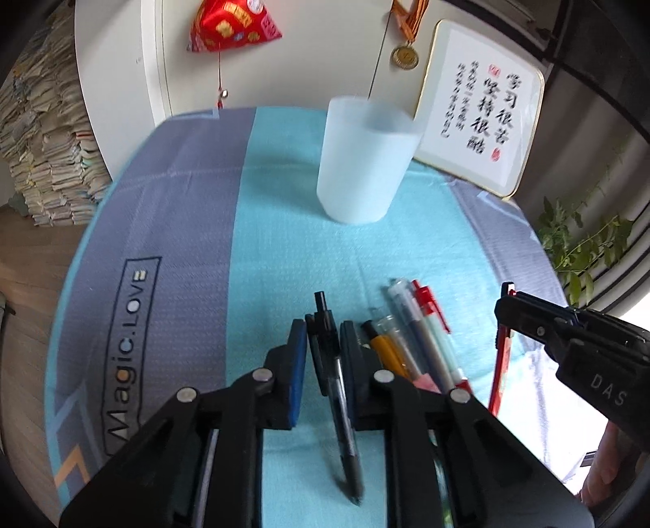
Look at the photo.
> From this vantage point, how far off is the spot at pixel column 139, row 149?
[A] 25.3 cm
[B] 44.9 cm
[A] 25.3 cm
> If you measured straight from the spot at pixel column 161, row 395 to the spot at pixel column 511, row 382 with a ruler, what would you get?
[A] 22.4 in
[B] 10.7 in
[B] 10.7 in
